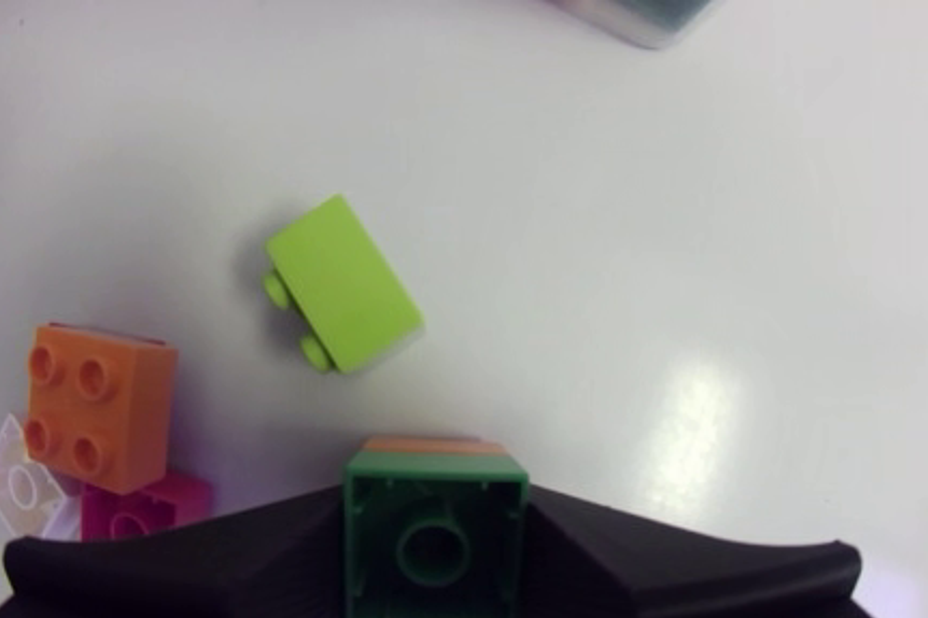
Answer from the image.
If this photo were flipped left-to-right, on which side would the orange brick at pixel (100, 405) appear, right or left?
Answer: right
If this image were projected onto a see-through screen, is the pink brick at pixel (147, 507) on the left or right for viewers on the projector's side?
Answer: left
Suppose the orange brick at pixel (100, 405) and the lime brick at pixel (341, 283) trade spots. Would the orange brick at pixel (100, 405) then be the one farther left in the image?
Answer: no
If the green brick at pixel (433, 541) is to end up where the pink brick at pixel (147, 507) is now, must it go left or right in the camera view?
Answer: left
